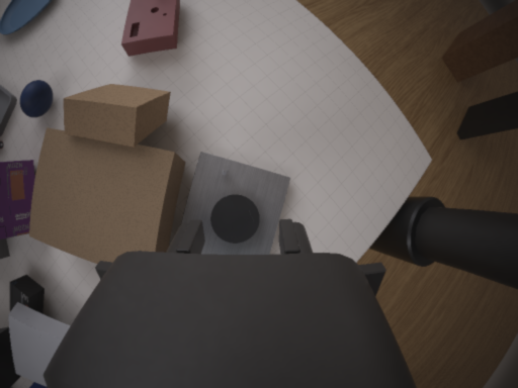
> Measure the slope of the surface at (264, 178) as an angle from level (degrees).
Around 0 deg.
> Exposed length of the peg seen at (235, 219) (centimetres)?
Around 0.7cm.
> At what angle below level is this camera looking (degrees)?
Around 81 deg.
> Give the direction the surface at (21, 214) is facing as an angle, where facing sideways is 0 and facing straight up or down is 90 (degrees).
Around 38 deg.
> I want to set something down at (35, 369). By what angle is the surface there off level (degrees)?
Around 18 deg.
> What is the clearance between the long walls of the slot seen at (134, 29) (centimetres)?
Around 0.9cm.
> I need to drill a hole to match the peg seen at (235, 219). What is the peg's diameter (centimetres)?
Around 4.2cm.
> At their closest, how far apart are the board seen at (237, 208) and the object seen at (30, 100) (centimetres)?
Around 18.7cm.
